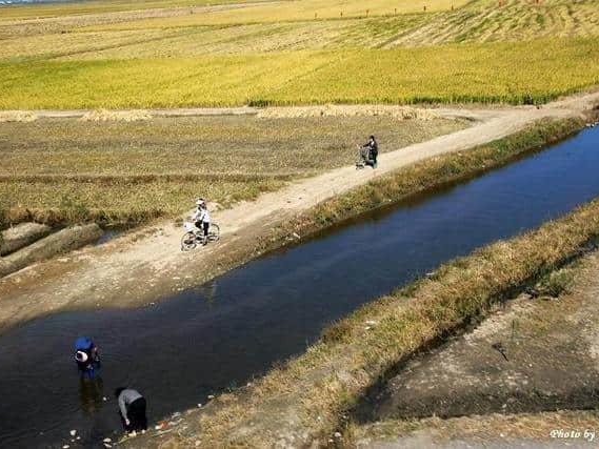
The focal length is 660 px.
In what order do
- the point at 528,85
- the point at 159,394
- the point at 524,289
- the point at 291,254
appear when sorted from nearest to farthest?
the point at 159,394
the point at 524,289
the point at 291,254
the point at 528,85

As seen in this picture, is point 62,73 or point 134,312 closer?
point 134,312

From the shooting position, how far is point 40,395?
17.0 meters

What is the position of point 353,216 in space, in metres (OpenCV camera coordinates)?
(2.36, -0.37, 29.10)

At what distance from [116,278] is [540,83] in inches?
1576

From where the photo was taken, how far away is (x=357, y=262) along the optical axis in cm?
2440

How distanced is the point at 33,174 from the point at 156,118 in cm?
1545

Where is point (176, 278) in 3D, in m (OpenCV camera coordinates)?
(-4.23, 1.85, 22.91)

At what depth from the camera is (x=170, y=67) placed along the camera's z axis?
75.1 meters

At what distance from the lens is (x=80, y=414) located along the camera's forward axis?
635 inches

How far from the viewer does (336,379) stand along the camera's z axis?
639 inches

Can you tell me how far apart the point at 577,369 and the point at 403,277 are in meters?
7.63

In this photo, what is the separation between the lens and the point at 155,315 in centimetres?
2069

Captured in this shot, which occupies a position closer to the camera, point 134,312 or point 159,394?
point 159,394

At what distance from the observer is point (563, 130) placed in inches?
1608

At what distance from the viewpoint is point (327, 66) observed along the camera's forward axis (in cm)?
6770

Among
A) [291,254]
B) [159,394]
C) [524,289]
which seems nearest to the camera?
[159,394]

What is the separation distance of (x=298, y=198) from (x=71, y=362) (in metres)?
13.9

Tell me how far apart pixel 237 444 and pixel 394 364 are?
15.9ft

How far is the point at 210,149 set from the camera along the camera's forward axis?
39.9m

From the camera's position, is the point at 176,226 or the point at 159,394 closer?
the point at 159,394

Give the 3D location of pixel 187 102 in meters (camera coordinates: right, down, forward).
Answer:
(-9.23, -10.10, 55.09)

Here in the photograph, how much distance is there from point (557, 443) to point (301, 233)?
15.1m
